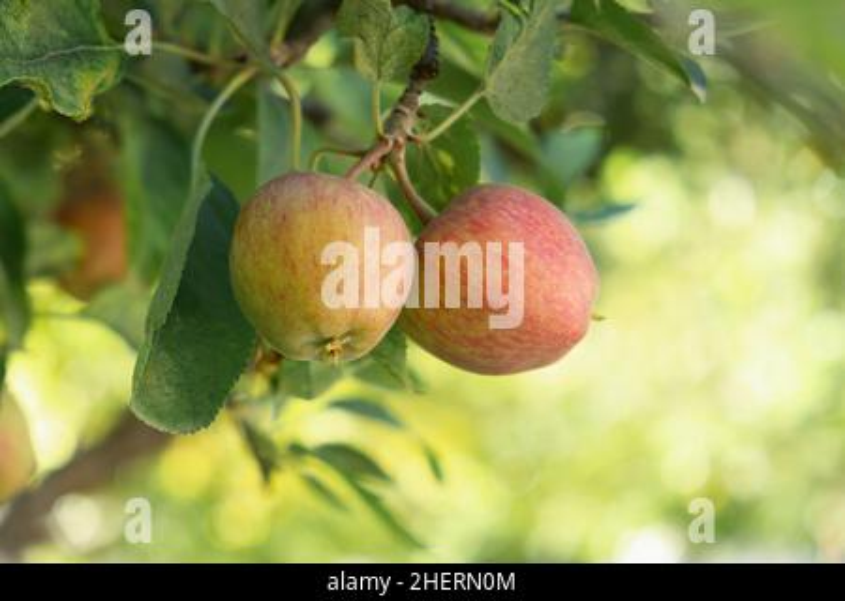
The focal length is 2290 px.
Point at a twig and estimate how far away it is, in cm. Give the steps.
Location: (402, 111)
Edges: (353, 179), (436, 32)
Size in the image = sqrt((436 - 353)^2 + (179 - 32)^2) = 169 px
True size: about 5.8 cm
Distance = focal length * true size / size in the image = 2290 * 5.8 / 169 = 78.6 cm
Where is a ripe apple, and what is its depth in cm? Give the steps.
Location: (536, 282)
Edges: (470, 370), (539, 198)
Size in the image = sqrt((539 - 470)^2 + (370 - 198)^2) = 185 px
True size: about 6.2 cm
Distance = focal length * true size / size in the image = 2290 * 6.2 / 185 = 76.7 cm
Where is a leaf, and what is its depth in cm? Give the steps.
Location: (194, 322)
Edges: (175, 432), (215, 183)
Size in the image = sqrt((215 - 175)^2 + (432 - 183)^2) = 252 px
True size: about 8.7 cm
Distance = focal length * true size / size in the image = 2290 * 8.7 / 252 = 79.1 cm
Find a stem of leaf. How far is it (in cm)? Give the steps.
Location: (213, 115)
Edges: (192, 188), (248, 68)
Size in the image = sqrt((248 - 192)^2 + (188 - 68)^2) = 132 px
True size: about 5.2 cm
Distance = focal length * true size / size in the image = 2290 * 5.2 / 132 = 90.2 cm
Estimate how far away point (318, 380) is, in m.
0.875
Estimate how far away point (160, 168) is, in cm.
100.9
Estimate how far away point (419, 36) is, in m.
0.783
